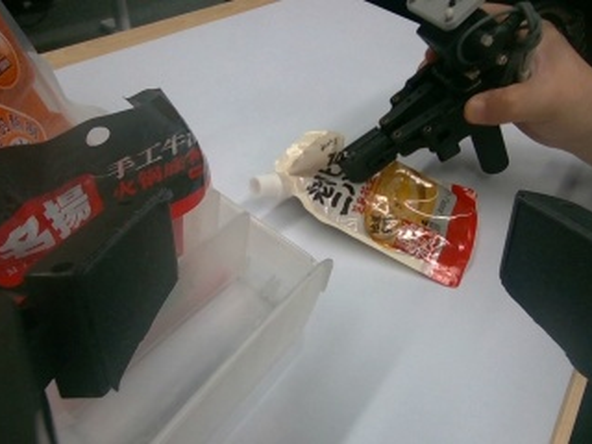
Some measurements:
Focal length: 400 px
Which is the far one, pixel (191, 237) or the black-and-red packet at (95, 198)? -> Pixel (191, 237) lies farther out.
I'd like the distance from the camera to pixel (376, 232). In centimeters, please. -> The depth is 29.0 cm.
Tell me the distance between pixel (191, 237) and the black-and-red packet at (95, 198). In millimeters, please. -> Close to 93 mm.
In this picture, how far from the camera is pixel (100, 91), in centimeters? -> Its depth is about 39.1 cm.
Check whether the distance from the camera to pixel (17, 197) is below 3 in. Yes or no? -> No
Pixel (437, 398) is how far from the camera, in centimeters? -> Its depth is about 22.6 cm.
